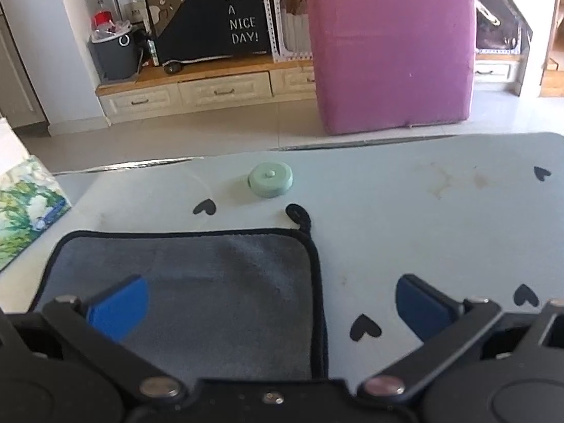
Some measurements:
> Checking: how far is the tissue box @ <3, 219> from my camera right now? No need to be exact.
around 38 cm
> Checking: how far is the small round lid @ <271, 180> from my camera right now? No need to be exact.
around 44 cm
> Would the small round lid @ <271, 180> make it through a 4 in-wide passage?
yes
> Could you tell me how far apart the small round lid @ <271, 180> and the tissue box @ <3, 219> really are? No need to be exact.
around 34 cm
